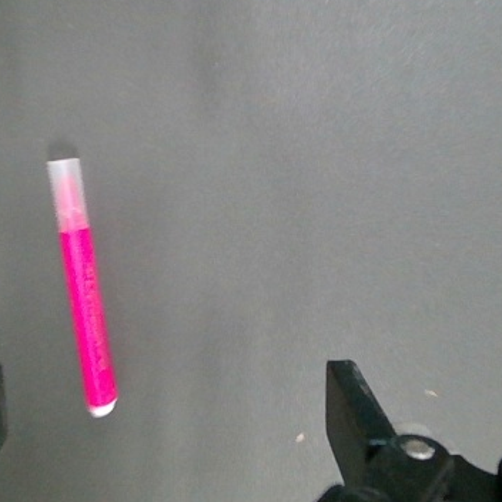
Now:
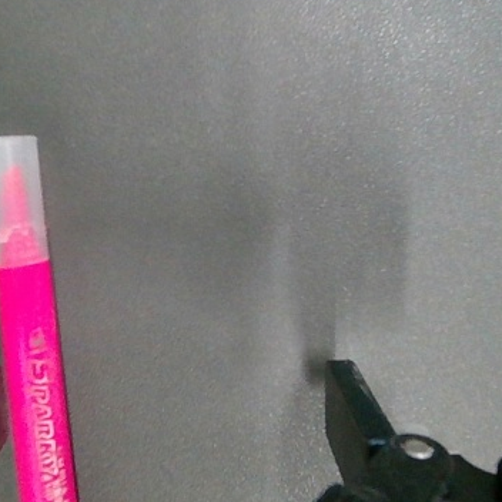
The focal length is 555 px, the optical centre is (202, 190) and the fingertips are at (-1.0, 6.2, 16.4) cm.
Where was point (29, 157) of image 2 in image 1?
[76, 171]
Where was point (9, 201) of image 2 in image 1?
[67, 192]
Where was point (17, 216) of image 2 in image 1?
[72, 200]
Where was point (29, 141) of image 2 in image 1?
[76, 162]
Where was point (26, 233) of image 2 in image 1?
[78, 210]
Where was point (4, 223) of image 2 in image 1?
[66, 207]
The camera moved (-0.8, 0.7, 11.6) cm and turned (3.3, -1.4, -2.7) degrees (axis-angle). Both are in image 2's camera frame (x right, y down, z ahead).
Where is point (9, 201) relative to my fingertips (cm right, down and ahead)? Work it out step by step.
Match in image 1: (67, 192)
Lens distortion: small
Corrected for the turn = (67, 192) rotated by (-3.3, 1.4, 2.7) degrees = (80, 218)
Shift in x = 80 - 9 = 71 px
Pixels from centre = 80 - 202 = -122 px
Depth = (focal length * move right - pixels from centre * move ahead) / shift = (555 * (-0.8) - (-122) * 11.6) / 71 = (-444 - (-1415.2)) / 71 = 971.2 / 71 = 13.7 cm
Right of the camera = (x - centre x) * depth / focal length = (9 - 202) * 13.7 / 555 = -4.8 cm
Down from the camera = (y - centre y) * depth / focal length = (201 - 190) * 13.7 / 555 = 0.3 cm
From the fingertips = (right, down, depth) - fingertips = (-4.8, 0.3, 13.7) - (-1.0, 6.2, 16.4) = (-3.8, -5.9, -2.7) cm
Would the fingertips close on that exact spot? no
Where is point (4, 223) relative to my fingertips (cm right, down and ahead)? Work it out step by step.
Match in image 1: (66, 207)
Lens distortion: small
Corrected for the turn = (66, 207) rotated by (-3.3, 1.4, 2.7) degrees = (78, 233)
Shift in x = 78 - 4 = 74 px
Pixels from centre = 78 - 202 = -124 px
Depth = (focal length * move right - pixels from centre * move ahead) / shift = (555 * (-0.8) - (-124) * 11.6) / 74 = (-444 - (-1438.4)) / 74 = 994.4 / 74 = 13.4 cm
Right of the camera = (x - centre x) * depth / focal length = (4 - 202) * 13.4 / 555 = -4.8 cm
Down from the camera = (y - centre y) * depth / focal length = (223 - 190) * 13.4 / 555 = 0.8 cm
From the fingertips = (right, down, depth) - fingertips = (-4.8, 0.8, 13.4) - (-1.0, 6.2, 16.4) = (-3.8, -5.4, -3.0) cm
Would the fingertips close on that exact spot? no
